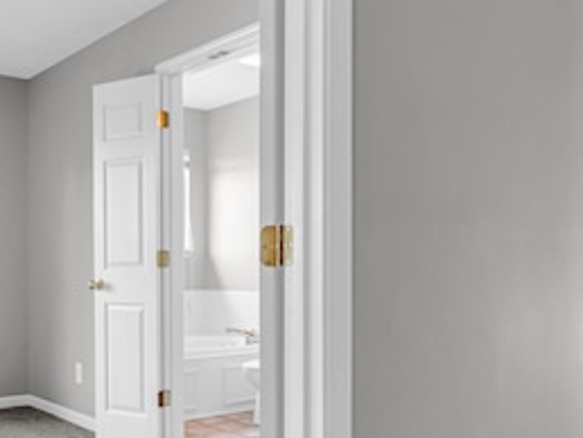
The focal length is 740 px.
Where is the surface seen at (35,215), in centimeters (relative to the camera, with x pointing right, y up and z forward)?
(-195, 2, 548)

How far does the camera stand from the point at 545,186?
86.5 inches

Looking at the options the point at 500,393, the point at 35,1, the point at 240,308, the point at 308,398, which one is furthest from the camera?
the point at 240,308

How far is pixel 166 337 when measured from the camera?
401cm

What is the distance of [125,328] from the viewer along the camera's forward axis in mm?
4176

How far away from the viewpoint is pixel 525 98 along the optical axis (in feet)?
7.04

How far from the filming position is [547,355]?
217 cm

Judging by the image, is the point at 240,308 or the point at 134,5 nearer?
the point at 134,5

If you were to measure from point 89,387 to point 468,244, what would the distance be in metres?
3.49

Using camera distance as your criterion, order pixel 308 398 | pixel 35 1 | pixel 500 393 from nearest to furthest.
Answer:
1. pixel 308 398
2. pixel 500 393
3. pixel 35 1

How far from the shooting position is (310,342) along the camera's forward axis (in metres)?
1.58

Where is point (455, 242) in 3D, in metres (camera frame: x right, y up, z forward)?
(0.41, -0.07, 1.89)

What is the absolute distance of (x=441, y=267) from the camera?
185 cm

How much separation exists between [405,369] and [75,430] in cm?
350

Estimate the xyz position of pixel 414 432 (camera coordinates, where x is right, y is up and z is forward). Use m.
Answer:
(0.29, -0.52, 1.75)

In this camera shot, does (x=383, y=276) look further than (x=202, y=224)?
No

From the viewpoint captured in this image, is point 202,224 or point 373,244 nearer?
point 373,244

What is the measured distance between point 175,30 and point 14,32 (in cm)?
123

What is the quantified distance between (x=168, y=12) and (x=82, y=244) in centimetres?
164

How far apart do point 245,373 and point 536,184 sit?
376 cm

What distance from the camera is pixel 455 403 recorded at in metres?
1.86

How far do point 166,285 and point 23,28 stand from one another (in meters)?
1.88

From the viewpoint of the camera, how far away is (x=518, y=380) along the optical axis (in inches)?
81.1
